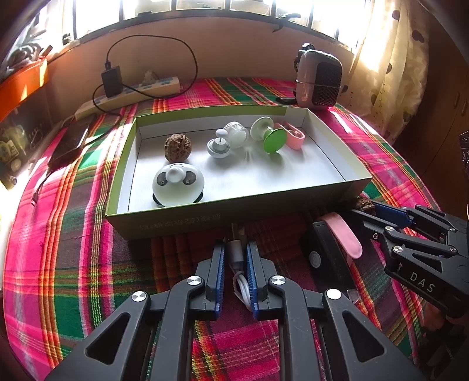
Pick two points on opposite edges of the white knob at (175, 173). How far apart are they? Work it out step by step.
Real size ~ 1.5 cm
Opposite edges: (168, 181), (181, 168)
Size in pixels = sqrt((181 - 168)**2 + (181 - 168)**2) = 18 px
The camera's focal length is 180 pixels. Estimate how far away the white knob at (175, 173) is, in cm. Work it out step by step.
Distance = focal length * real size / size in pixels = 180 * 1.5 / 18 = 15.0 cm
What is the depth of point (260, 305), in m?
0.065
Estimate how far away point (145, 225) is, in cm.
11.4
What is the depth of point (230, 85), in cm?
38.1
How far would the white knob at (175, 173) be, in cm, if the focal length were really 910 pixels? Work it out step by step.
Distance = focal length * real size / size in pixels = 910 * 1.5 / 18 = 75.8 cm
